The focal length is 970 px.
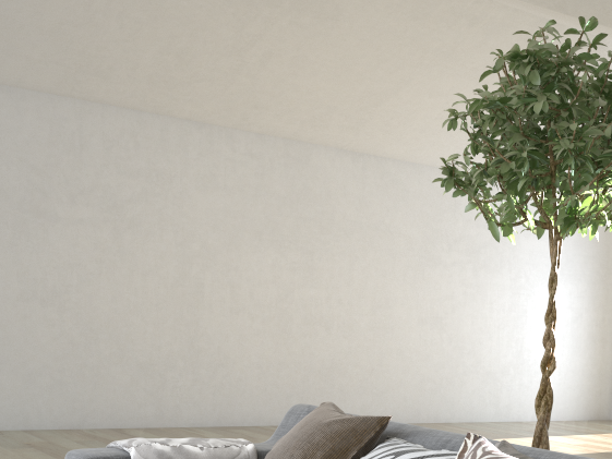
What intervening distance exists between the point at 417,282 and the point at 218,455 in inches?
281

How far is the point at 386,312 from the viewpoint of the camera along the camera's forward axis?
10.1m

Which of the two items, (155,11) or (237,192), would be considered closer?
(155,11)

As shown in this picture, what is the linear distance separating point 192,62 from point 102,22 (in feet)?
2.76

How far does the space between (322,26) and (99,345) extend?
10.7 ft

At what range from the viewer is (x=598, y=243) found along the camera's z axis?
38.4 feet

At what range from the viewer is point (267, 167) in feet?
31.2

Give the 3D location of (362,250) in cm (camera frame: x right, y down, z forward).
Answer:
(58, 21, 998)

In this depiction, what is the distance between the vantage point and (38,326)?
839 cm

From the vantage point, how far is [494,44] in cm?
850

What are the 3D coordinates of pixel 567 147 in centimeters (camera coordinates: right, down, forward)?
(76, -24, 280)

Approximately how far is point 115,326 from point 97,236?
0.78 m

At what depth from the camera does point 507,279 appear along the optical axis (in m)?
10.9

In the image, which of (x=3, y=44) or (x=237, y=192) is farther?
(x=237, y=192)

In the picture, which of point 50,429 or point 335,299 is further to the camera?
point 335,299

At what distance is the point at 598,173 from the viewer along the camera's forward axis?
9.83 feet

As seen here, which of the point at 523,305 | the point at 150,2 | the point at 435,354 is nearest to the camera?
the point at 150,2

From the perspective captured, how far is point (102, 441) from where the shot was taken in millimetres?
7740

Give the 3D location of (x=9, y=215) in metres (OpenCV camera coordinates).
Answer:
(-2.35, -0.09, 8.35)

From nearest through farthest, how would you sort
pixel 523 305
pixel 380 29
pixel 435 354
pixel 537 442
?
pixel 537 442 < pixel 380 29 < pixel 435 354 < pixel 523 305

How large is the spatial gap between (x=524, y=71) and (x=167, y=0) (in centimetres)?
517

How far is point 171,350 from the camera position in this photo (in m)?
8.92

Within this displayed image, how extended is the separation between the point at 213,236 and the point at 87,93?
1608mm
